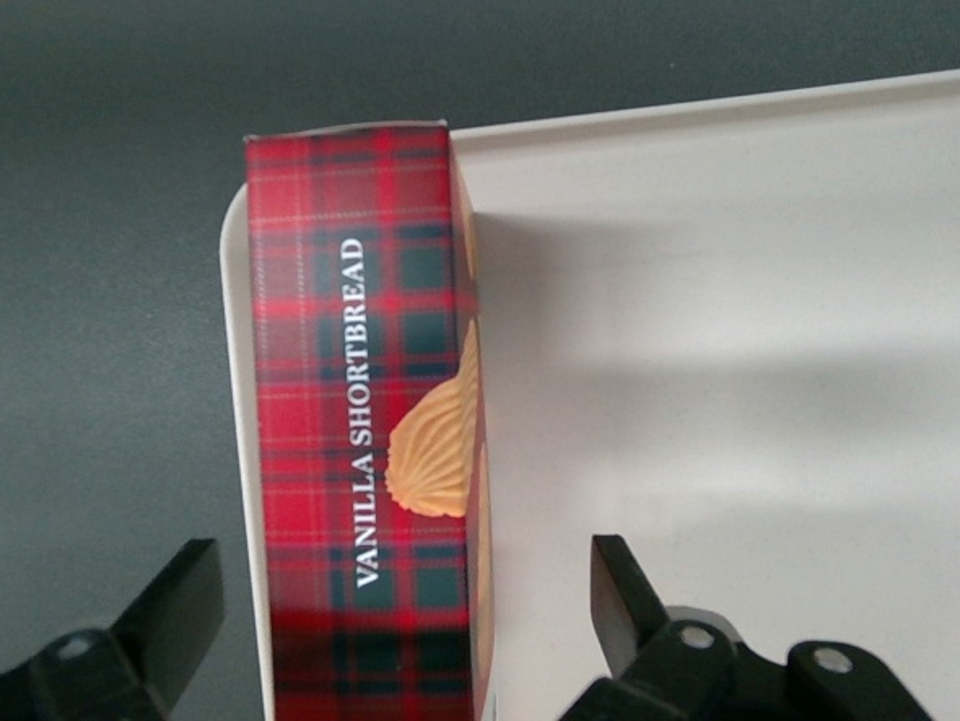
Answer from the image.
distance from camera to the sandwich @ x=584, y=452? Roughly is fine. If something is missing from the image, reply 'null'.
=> null
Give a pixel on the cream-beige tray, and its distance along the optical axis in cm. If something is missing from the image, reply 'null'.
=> x=706, y=428, 21cm
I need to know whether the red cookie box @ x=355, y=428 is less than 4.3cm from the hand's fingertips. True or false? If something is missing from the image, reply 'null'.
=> false
